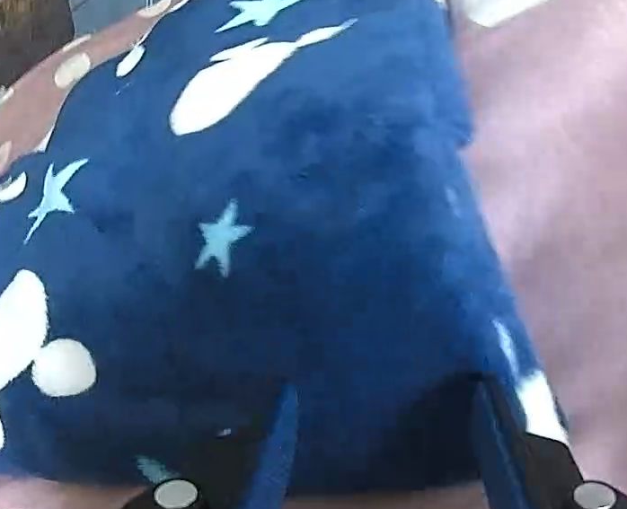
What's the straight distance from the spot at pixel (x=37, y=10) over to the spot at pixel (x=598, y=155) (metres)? Around 1.422 meters, point to point.
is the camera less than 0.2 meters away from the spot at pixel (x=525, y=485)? yes
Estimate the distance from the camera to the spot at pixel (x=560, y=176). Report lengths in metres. It's 0.174 meters away.
